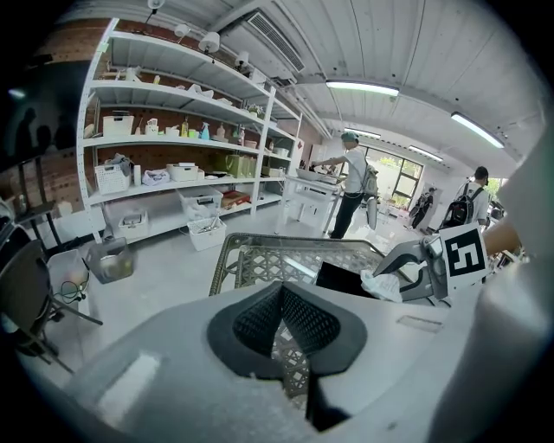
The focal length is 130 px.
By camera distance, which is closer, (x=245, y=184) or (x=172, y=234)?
(x=172, y=234)

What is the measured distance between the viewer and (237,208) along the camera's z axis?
6.067 ft

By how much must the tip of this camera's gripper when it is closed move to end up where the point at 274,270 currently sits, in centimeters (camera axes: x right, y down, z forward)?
(-1.7, 8.7, 23.0)

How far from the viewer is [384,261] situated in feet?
0.692

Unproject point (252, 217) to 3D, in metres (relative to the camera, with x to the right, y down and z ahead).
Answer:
(-0.411, -0.020, 2.046)

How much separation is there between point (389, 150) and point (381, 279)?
621.7 cm

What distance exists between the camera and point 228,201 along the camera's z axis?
5.765 ft

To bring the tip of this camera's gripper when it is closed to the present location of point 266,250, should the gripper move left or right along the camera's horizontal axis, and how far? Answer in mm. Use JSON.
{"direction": "left", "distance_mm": 46}

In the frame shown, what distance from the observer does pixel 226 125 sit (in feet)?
5.593

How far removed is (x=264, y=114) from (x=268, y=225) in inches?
64.43

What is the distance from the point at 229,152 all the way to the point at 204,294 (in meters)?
1.976

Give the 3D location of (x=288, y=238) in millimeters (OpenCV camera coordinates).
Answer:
(39, 72, 477)

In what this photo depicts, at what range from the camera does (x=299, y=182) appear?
1366 mm

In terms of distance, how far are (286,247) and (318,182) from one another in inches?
42.91

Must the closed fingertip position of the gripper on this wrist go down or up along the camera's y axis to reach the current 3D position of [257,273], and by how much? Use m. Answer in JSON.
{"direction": "down", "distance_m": 0.087}

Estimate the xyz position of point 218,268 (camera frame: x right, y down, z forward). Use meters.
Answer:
(-0.143, 0.119, 0.286)

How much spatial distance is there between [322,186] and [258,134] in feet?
6.066

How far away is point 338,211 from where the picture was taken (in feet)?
5.139

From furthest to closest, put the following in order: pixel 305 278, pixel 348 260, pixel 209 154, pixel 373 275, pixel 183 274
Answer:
pixel 209 154, pixel 183 274, pixel 348 260, pixel 305 278, pixel 373 275

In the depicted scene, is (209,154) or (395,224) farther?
(395,224)

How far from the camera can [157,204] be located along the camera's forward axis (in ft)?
4.362

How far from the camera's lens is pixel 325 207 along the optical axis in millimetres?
1293

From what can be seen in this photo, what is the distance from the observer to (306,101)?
9.626ft

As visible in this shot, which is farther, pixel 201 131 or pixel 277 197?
pixel 277 197

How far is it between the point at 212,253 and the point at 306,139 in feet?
14.948

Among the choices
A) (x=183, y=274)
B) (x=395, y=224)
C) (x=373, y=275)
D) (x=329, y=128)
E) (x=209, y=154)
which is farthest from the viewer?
(x=329, y=128)

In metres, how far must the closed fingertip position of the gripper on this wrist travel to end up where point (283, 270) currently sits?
0.254
